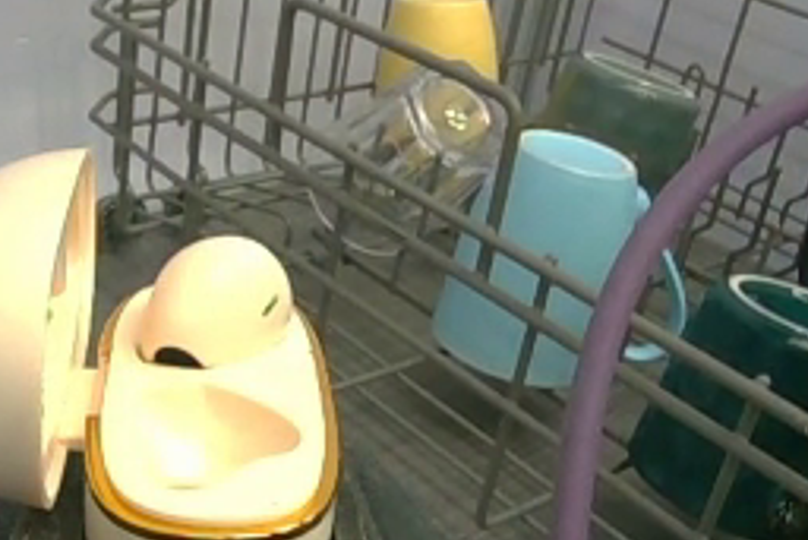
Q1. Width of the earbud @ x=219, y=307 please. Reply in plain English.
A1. Around 1.5 cm, I'd say.

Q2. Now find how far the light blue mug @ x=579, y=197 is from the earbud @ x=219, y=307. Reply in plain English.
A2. About 45.9 cm.

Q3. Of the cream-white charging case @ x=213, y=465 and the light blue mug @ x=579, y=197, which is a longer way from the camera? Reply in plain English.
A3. It would be the light blue mug.

